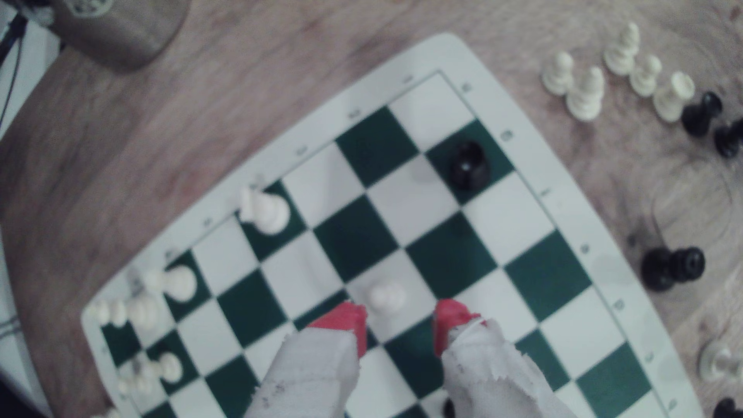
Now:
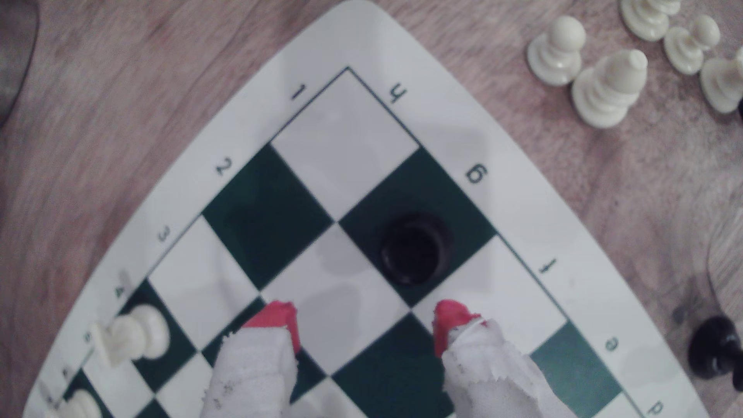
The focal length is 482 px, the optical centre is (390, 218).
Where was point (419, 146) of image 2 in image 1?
[475, 118]
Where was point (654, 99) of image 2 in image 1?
[618, 108]
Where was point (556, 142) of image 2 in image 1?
[554, 125]
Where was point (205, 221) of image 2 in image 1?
[335, 146]
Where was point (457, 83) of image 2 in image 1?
[501, 87]
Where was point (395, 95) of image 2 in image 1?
[465, 90]
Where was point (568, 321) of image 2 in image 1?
[555, 228]
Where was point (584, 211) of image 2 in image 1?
[569, 164]
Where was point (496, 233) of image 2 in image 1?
[514, 170]
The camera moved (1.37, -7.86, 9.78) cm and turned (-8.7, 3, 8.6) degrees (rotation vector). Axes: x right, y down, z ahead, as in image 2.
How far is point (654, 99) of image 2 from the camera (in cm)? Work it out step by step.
Same point in image 1: (618, 108)
Lens distortion: too large to triangulate
Depth ~ 14.3 cm
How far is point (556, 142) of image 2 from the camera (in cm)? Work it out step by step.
Same point in image 1: (554, 125)
Lens distortion: too large to triangulate
Depth ~ 14.9 cm
